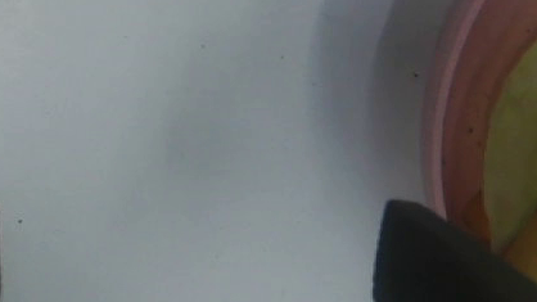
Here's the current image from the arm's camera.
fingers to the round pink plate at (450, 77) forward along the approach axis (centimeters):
9.2
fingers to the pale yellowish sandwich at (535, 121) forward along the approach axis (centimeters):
9.6
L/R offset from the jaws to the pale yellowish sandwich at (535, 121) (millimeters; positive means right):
119
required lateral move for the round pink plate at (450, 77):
right
